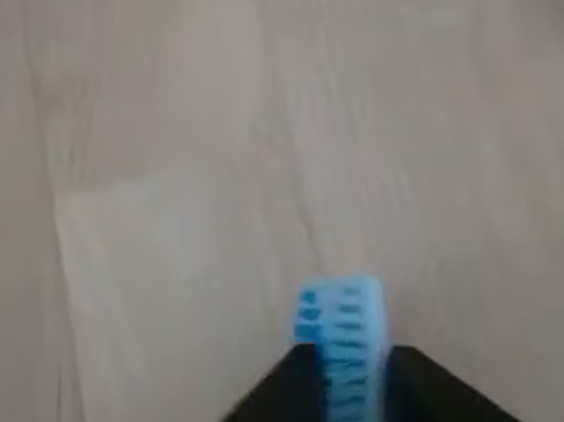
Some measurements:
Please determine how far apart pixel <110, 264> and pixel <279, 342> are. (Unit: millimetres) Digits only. 34
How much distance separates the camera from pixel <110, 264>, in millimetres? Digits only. 125
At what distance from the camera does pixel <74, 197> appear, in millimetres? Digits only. 129
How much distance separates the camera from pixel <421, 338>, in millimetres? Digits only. 115
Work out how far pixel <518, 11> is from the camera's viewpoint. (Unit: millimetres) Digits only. 127
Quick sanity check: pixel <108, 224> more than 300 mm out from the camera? No.
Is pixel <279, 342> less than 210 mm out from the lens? Yes.
